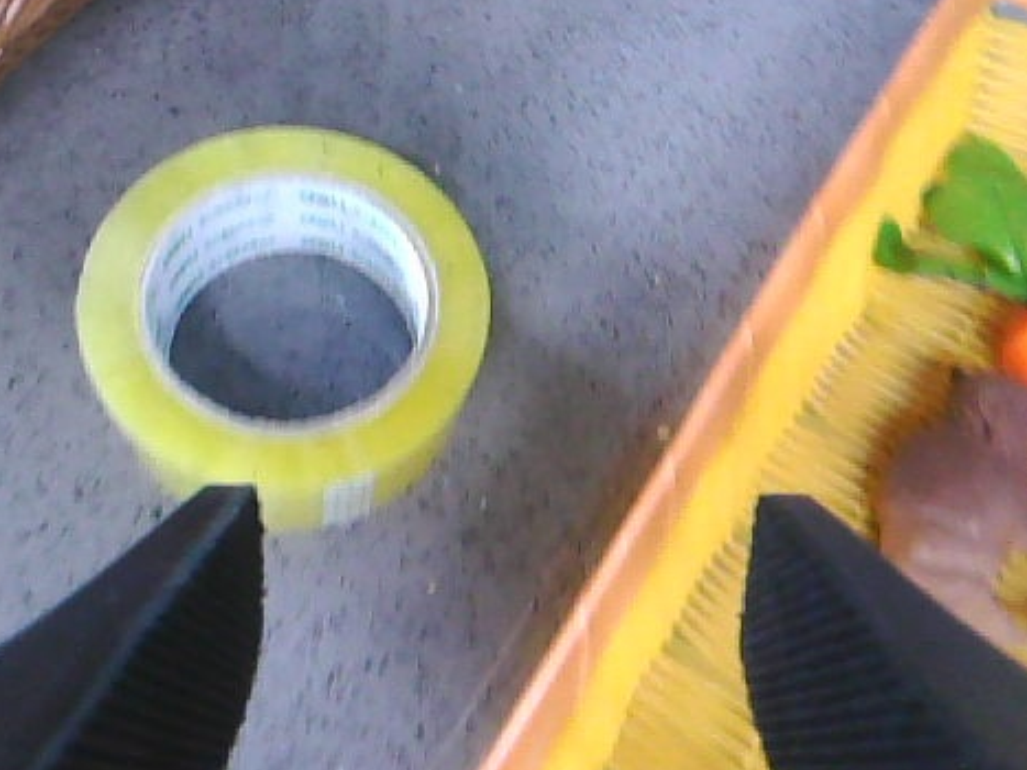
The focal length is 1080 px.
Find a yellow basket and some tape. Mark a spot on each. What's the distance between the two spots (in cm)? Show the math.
Yellow basket: pixel (630, 757), depth ≈ 29.4 cm
Tape: pixel (243, 196), depth ≈ 31.6 cm
Gap across the image ≈ 18.9 cm
Depth gap = 31.6 - 29.4 = 2.2 cm
Straight-line distance = √(gap across the image² + depth gap²) = √(18.9² + 2.2²) = 19.0 cm
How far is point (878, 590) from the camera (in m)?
0.09
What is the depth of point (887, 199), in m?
0.33
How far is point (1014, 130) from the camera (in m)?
0.38
